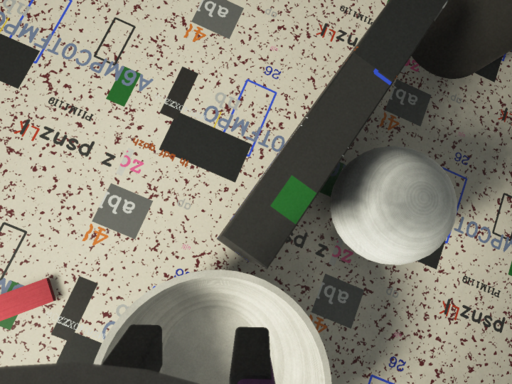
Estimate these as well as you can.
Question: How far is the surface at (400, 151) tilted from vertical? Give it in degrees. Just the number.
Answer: 36

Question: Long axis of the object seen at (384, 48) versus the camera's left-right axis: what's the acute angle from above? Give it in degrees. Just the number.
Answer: 55

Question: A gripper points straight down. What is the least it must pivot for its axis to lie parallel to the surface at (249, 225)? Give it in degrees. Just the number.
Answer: 90

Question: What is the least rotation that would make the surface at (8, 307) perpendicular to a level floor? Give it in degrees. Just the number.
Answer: 90

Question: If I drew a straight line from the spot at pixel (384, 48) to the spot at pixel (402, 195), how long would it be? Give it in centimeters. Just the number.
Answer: 7.5

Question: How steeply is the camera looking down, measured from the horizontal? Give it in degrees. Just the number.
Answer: 79

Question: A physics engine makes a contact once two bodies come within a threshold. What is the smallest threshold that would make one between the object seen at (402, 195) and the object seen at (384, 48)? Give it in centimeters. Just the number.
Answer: 1.5

